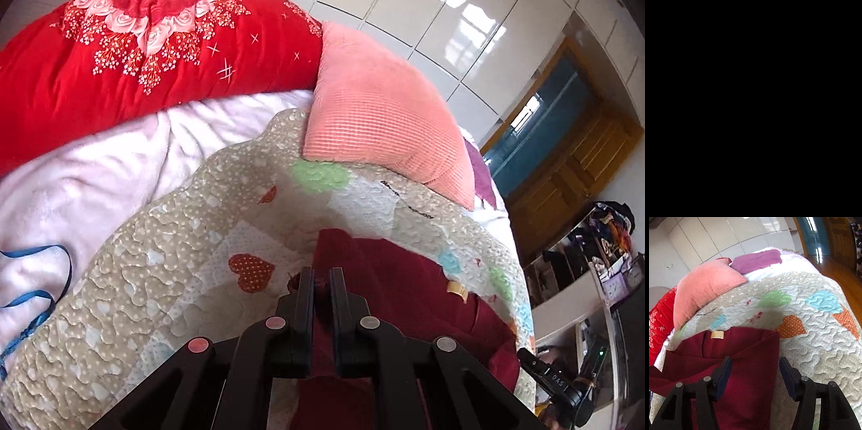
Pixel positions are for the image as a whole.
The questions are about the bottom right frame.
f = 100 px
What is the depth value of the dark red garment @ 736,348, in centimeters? ~19.9 cm.
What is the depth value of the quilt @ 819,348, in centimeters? ~14.1 cm.
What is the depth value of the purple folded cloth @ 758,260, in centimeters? ~50.9 cm.
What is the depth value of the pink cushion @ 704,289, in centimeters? ~36.2 cm.
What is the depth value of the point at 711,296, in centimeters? ~39.9 cm.
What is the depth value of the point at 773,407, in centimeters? ~10.9 cm.
